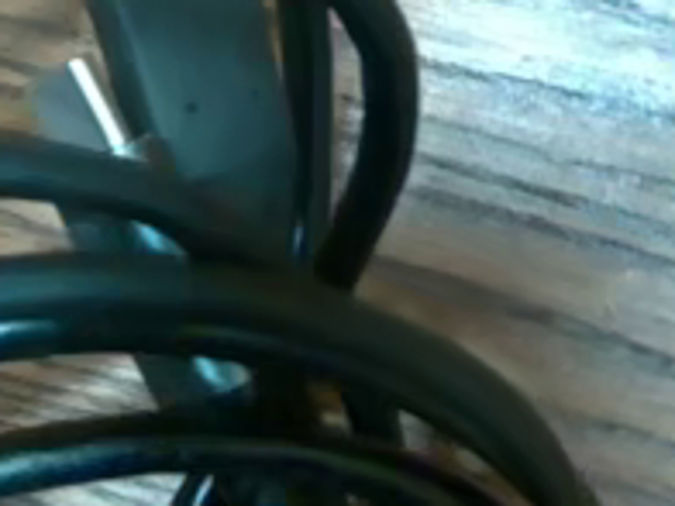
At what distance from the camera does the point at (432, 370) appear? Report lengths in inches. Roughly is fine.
3

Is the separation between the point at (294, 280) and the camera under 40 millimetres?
no

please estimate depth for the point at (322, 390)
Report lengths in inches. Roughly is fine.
4

